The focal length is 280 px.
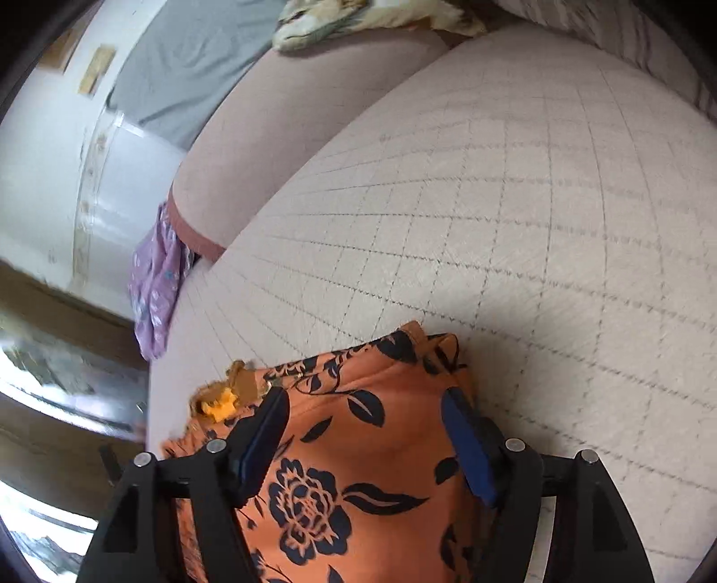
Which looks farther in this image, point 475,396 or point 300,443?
point 300,443

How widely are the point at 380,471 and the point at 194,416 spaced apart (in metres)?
0.288

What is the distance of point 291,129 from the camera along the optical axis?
0.385 metres

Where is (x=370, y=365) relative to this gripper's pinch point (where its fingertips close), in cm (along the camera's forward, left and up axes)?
(1.0, -0.3, 1.0)

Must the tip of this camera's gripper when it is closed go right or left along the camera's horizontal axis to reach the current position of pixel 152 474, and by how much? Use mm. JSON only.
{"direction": "left", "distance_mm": 62}

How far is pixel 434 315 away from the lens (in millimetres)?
153

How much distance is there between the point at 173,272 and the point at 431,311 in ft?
2.366

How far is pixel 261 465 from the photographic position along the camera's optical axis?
75 mm

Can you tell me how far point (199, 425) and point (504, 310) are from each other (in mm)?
344

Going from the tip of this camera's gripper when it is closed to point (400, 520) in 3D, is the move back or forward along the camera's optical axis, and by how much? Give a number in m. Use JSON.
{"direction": "back", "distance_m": 0.027}

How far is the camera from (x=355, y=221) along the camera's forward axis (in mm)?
238

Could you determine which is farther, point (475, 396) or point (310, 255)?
point (310, 255)

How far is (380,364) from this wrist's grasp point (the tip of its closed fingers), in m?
0.015

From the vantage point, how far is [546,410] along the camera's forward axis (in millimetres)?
96

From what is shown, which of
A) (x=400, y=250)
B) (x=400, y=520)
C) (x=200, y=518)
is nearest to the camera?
(x=200, y=518)

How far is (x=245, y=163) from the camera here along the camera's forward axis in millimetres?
426

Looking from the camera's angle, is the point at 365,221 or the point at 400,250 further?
the point at 365,221

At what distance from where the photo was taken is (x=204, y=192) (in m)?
0.465

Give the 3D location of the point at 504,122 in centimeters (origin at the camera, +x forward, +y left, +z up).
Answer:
(15.9, -11.3, 15.1)

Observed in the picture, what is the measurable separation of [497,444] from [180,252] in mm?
784

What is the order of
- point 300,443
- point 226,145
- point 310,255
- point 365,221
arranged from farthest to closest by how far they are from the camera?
point 226,145 → point 310,255 → point 365,221 → point 300,443

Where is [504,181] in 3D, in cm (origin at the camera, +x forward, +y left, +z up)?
(14.7, -9.2, 8.5)

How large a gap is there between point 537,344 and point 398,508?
101 mm

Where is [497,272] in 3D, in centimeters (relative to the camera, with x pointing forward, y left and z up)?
(13.5, -7.2, 2.2)

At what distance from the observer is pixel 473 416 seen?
0.283 ft

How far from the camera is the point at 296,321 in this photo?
242 mm

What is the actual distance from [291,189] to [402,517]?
0.433 metres
